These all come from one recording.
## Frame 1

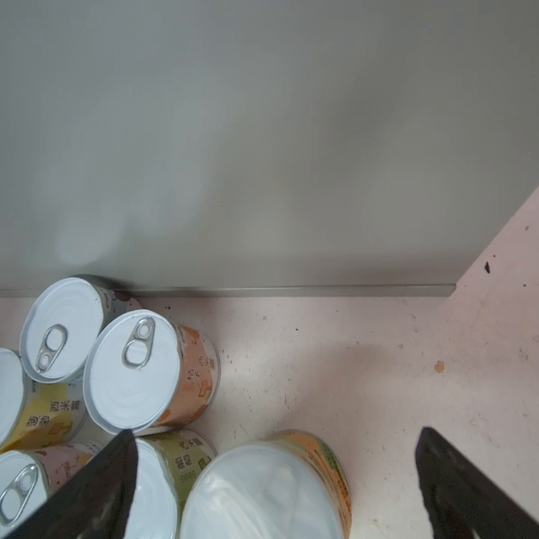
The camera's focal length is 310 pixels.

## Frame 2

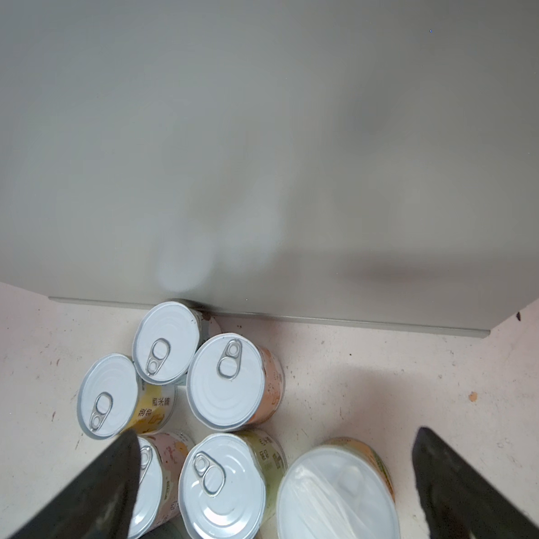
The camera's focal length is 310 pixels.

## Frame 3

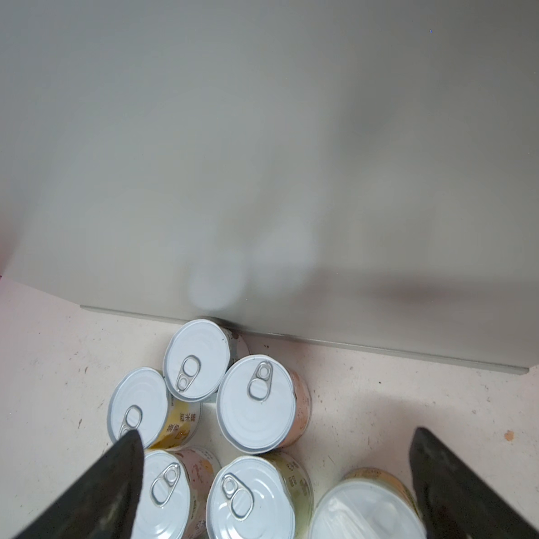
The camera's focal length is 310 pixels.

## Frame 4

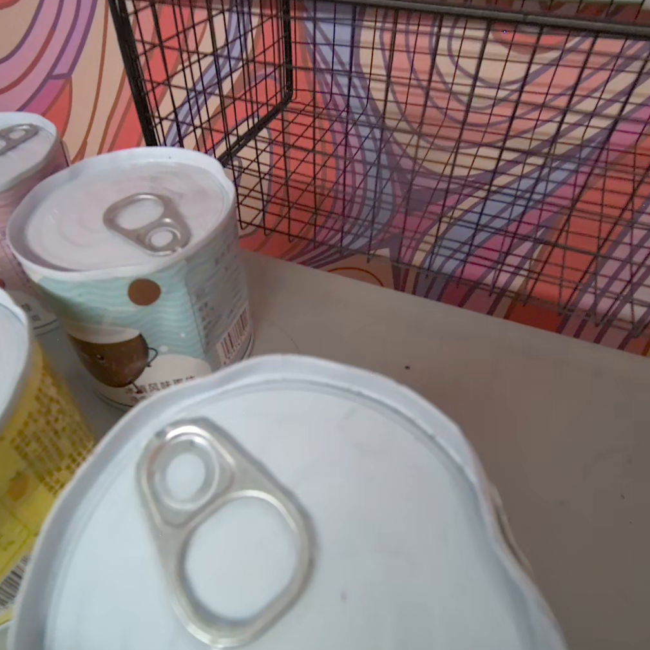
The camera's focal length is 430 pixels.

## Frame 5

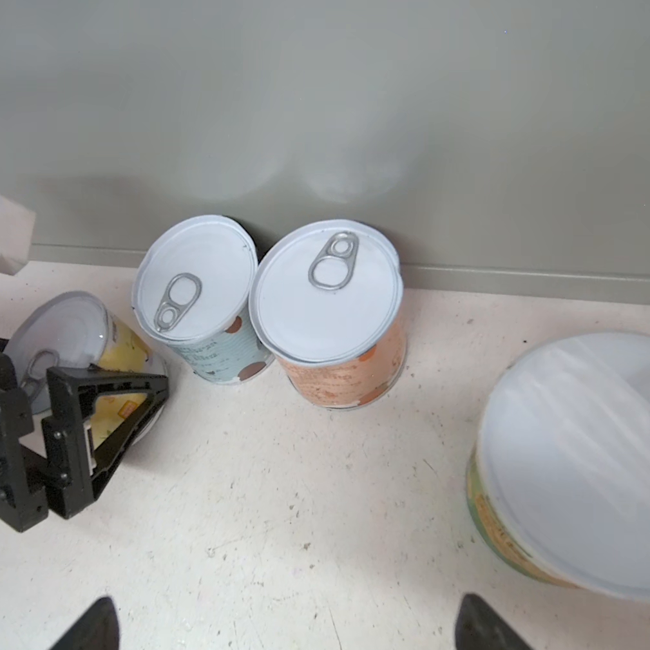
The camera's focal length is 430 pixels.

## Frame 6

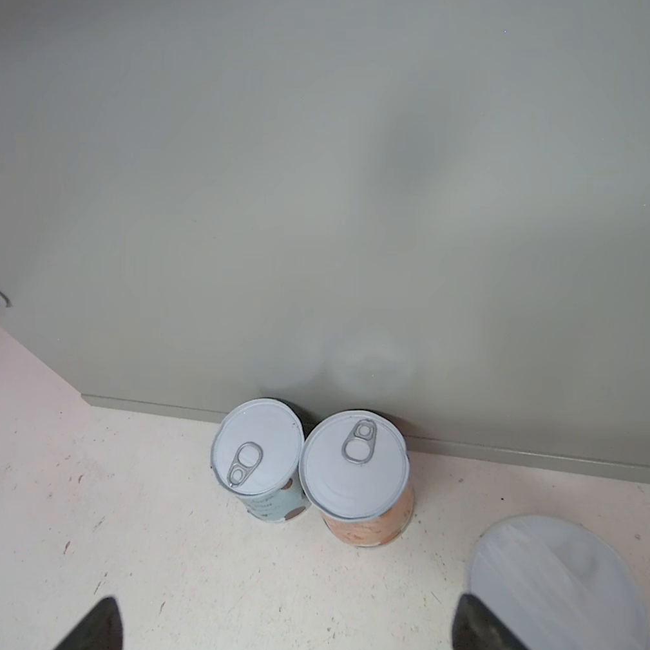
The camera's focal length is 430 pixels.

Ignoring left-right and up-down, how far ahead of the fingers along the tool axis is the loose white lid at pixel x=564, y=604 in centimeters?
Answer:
~7.0 centimetres
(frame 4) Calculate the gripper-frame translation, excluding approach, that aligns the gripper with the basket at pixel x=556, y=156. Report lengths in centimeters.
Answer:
19.6 centimetres to the right, 7.8 centimetres up
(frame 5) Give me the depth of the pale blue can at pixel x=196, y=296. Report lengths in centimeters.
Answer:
~23.1 centimetres
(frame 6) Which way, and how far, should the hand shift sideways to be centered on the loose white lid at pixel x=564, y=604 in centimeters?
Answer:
13.3 centimetres to the right
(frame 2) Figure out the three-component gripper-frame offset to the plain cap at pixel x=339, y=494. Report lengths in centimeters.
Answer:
4.4 centimetres to the right, 11.3 centimetres down, 4.9 centimetres forward
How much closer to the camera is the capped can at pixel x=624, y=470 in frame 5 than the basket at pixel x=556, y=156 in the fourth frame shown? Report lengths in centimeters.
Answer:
17.3 centimetres
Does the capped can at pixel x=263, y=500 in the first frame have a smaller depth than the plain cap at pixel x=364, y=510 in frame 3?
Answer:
yes
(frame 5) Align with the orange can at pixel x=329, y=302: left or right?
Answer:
right
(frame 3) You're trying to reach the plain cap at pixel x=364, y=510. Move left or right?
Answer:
right
